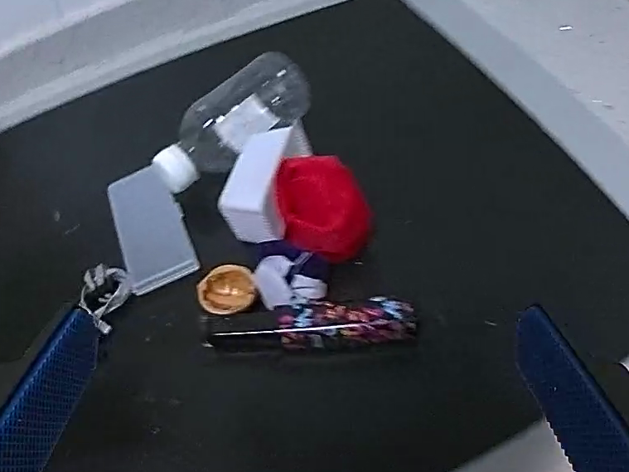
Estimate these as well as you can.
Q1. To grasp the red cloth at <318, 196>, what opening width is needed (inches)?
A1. My estimate is 2.1 inches.

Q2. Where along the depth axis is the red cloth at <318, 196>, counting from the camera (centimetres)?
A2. Its depth is about 30.3 centimetres.

